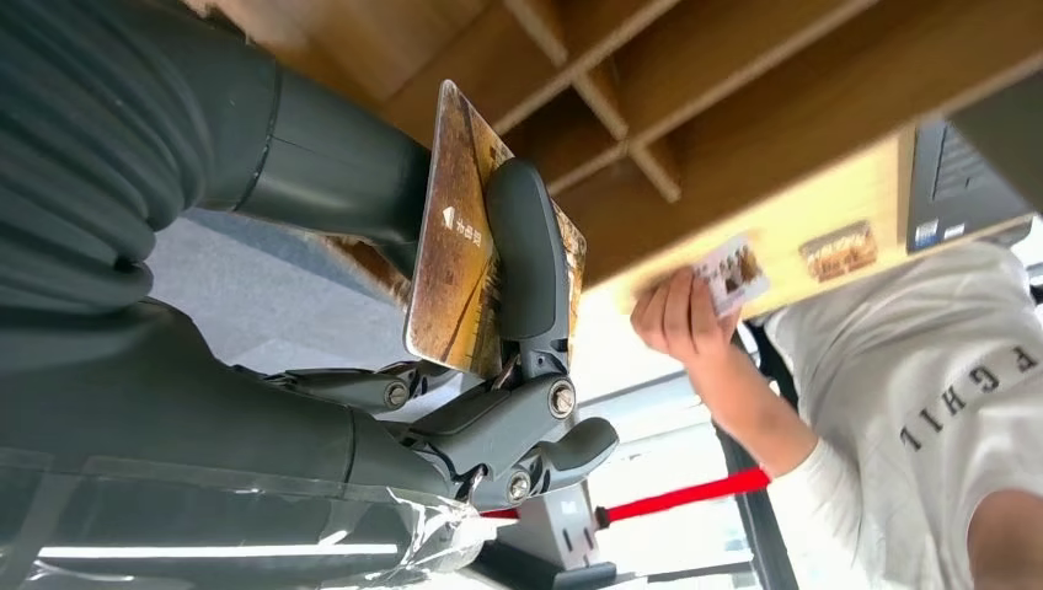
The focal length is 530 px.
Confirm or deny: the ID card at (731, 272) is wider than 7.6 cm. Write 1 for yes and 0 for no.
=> 0
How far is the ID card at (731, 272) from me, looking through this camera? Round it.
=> About 45 cm.
